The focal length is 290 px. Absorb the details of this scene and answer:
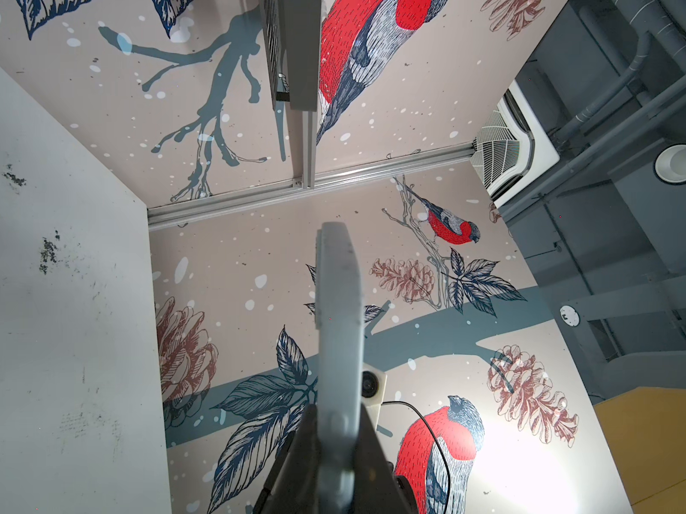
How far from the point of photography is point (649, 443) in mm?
1127

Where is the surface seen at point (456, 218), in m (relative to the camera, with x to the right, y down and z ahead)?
(0.325, -0.104, 0.845)

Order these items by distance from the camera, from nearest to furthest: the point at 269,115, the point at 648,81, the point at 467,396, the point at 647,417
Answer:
the point at 269,115
the point at 467,396
the point at 647,417
the point at 648,81

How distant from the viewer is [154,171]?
0.63 m

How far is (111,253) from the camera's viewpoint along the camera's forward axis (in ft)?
1.66

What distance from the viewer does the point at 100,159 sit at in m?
0.55

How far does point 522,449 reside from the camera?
682 mm

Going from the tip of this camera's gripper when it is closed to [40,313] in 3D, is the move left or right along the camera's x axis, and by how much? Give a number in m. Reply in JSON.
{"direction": "left", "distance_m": 0.363}

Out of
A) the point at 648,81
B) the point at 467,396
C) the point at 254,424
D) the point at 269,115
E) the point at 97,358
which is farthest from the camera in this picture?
the point at 648,81

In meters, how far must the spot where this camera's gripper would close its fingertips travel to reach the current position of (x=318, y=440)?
0.02

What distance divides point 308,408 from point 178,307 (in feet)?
2.39

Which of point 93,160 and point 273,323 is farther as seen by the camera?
point 273,323

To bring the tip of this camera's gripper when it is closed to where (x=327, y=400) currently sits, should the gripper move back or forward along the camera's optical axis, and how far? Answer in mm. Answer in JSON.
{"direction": "back", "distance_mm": 26}

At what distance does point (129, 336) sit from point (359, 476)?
0.60 metres

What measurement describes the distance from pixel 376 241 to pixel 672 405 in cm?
162.2

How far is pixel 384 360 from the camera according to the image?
70.1cm

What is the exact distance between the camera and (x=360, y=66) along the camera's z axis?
558 millimetres

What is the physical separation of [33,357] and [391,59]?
0.70m

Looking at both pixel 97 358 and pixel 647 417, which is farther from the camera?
pixel 647 417

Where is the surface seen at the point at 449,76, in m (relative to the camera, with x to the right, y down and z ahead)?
(0.239, -0.382, 0.653)

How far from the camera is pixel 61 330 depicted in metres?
0.36

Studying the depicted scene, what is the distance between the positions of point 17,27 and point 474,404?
0.99 metres

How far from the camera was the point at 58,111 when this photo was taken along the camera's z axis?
1.451ft

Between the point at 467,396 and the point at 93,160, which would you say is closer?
the point at 93,160

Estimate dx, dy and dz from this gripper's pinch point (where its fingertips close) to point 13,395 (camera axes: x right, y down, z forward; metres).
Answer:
(-0.337, 0.086, 0.192)

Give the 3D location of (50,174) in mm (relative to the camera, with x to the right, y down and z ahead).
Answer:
(-423, -112, 400)

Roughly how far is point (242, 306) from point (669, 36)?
210.7cm
